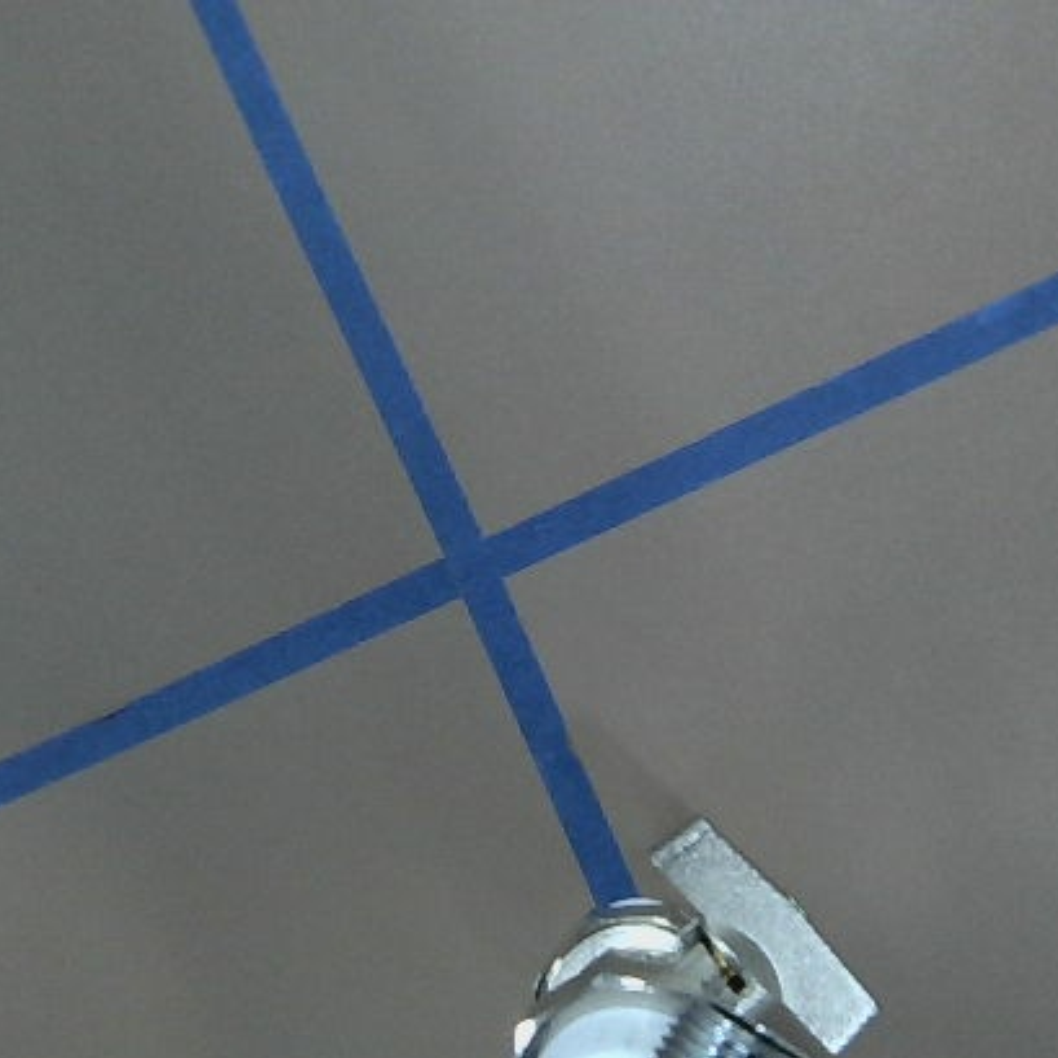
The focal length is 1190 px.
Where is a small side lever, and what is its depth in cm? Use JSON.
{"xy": [766, 929], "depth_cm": 21.7}
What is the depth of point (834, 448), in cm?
26.5
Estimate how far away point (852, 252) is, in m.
0.264
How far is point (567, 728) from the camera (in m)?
0.273
